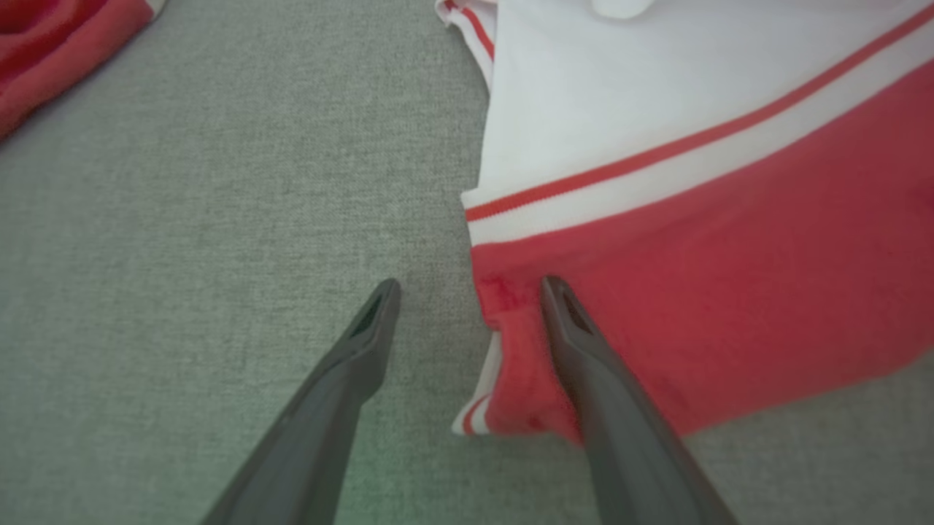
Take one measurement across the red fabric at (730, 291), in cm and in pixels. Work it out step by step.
Actual size ≈ 6.1 cm
Opposite edges: (689, 191), (776, 404)
Size in the image = sqrt((776 - 689)^2 + (404 - 191)^2) = 230 px
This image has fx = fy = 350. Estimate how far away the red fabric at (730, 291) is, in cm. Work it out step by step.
Distance from the camera = focal length * actual size / size in the image = 350 * 6.1 / 230 = 9.3 cm
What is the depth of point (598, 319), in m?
0.093
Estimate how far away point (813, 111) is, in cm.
10.0
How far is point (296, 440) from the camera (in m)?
0.061
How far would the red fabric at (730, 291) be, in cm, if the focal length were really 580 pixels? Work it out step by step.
Distance from the camera = focal length * actual size / size in the image = 580 * 6.1 / 230 = 15.4 cm
